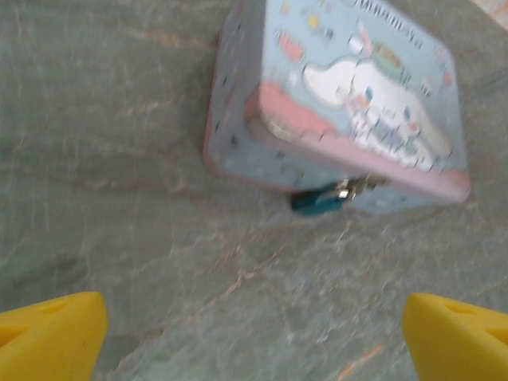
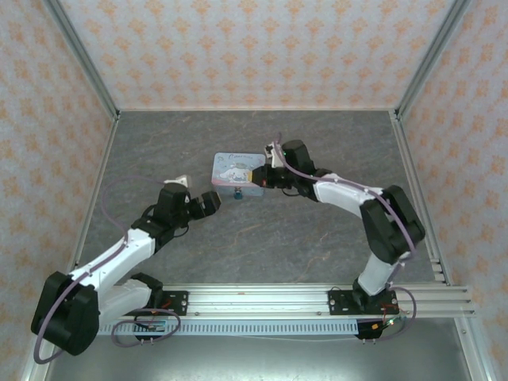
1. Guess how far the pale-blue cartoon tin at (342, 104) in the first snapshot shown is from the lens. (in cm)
16.6 cm.
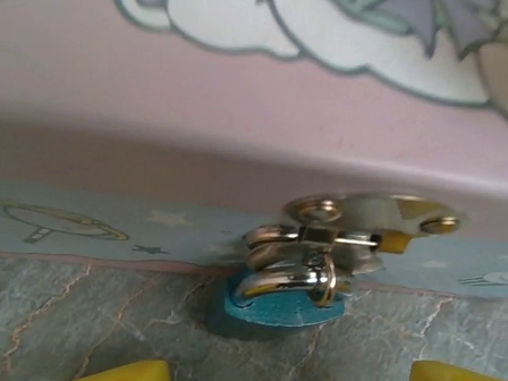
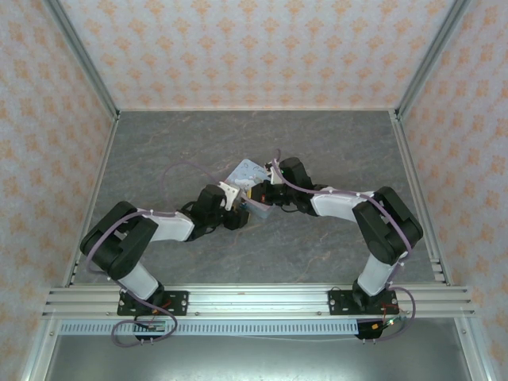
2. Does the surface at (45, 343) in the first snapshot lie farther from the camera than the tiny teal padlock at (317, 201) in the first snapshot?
No.
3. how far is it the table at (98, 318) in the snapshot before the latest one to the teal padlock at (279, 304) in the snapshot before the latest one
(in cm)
4.4 cm.
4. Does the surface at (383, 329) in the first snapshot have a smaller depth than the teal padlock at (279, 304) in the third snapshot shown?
No.
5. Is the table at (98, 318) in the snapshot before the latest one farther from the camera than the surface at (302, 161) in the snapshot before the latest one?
Yes.
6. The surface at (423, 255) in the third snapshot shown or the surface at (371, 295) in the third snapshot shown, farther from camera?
The surface at (371, 295) in the third snapshot shown.
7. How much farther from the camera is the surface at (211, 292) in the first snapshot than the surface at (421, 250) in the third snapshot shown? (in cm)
11.3 cm.
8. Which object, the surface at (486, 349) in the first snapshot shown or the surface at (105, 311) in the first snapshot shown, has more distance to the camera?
The surface at (105, 311) in the first snapshot shown.
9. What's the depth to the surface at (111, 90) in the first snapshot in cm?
18.1 cm.
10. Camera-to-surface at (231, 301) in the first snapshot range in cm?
18.9 cm.
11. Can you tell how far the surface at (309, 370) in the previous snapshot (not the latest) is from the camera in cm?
10.6 cm.
